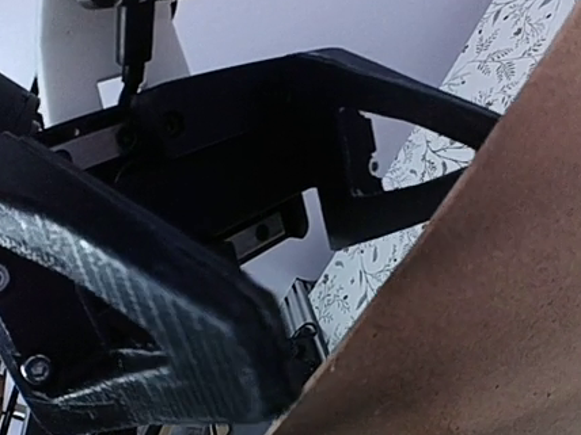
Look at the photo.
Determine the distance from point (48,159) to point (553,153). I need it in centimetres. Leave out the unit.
7.9
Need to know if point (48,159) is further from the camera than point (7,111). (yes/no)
no
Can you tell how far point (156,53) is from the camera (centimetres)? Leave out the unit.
13.2
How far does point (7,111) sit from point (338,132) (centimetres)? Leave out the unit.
12.7
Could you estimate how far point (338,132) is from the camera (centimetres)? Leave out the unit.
14.1
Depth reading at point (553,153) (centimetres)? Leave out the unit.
6.0
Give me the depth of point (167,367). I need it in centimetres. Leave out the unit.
5.5
